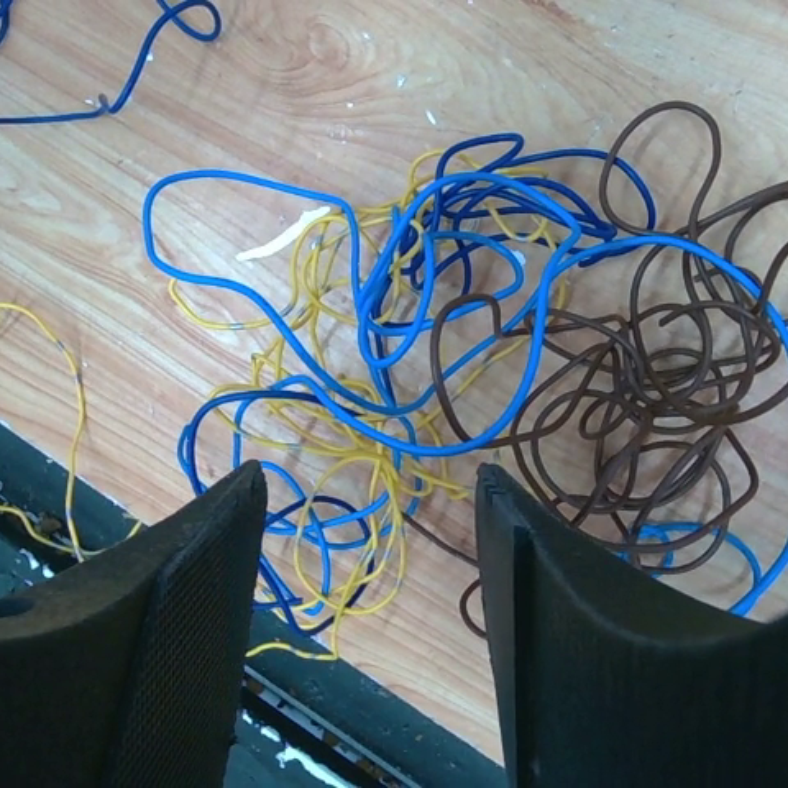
Query: Does reaching the small white scrap seen at 312,214 mean moving the hand left or right?
Result: left
Query: What's the along-axis gap between the gripper tips and the small white scrap seen at 312,214?
Result: 9.7 centimeters
